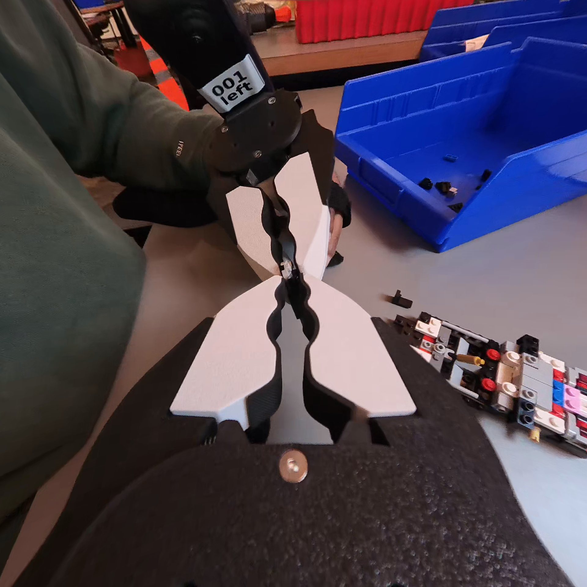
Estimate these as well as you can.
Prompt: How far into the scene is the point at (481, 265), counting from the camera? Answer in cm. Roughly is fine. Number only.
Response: 24

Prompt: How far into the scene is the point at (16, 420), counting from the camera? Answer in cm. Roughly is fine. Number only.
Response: 14

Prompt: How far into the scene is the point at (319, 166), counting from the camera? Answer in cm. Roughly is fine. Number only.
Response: 15

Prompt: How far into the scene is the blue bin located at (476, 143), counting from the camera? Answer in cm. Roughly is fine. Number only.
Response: 37

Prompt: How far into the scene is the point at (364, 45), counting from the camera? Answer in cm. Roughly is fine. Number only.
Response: 53

